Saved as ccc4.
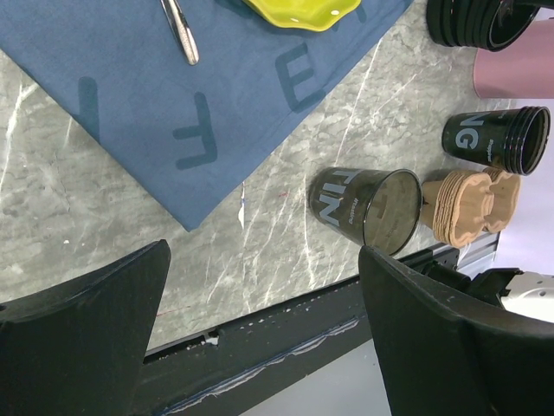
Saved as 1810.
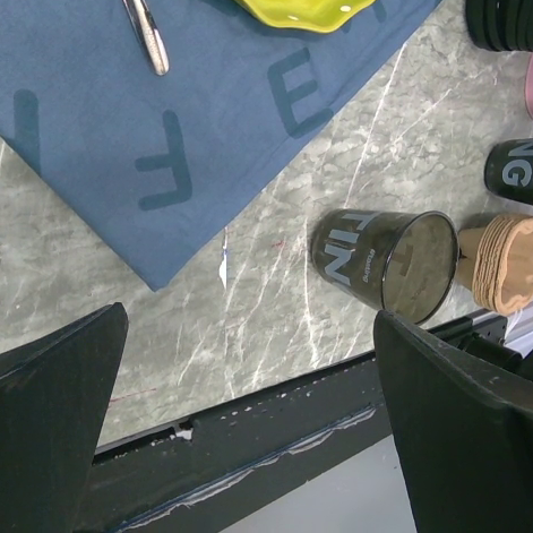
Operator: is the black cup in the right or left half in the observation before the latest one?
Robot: right
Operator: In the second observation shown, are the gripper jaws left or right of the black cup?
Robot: left
